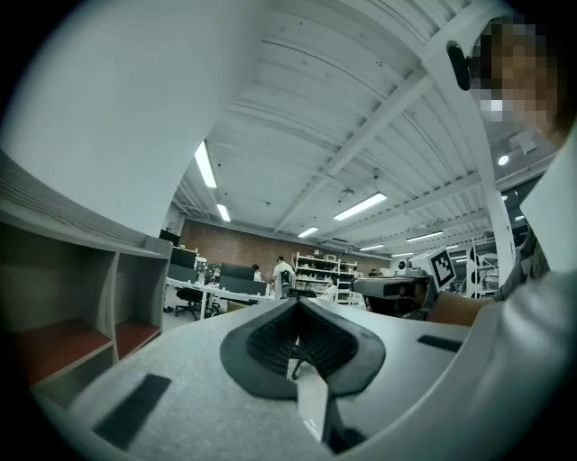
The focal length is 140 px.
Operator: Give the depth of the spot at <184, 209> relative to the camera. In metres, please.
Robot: That's 3.89 m.
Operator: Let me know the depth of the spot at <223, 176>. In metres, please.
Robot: 2.55 m from the camera.
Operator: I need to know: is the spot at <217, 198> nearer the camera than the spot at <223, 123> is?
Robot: No
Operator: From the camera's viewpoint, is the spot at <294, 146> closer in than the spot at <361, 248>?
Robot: Yes
